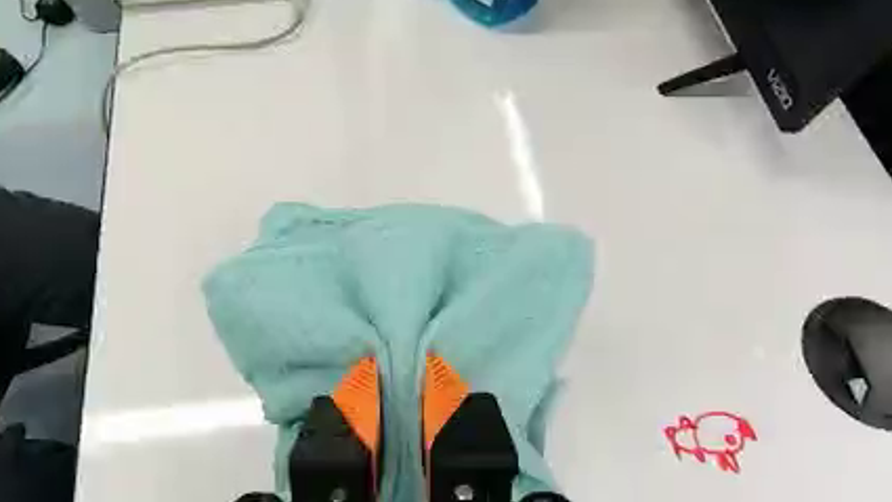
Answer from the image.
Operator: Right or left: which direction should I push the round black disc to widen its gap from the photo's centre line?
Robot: Right
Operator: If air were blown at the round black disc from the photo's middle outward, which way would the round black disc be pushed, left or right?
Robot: Right
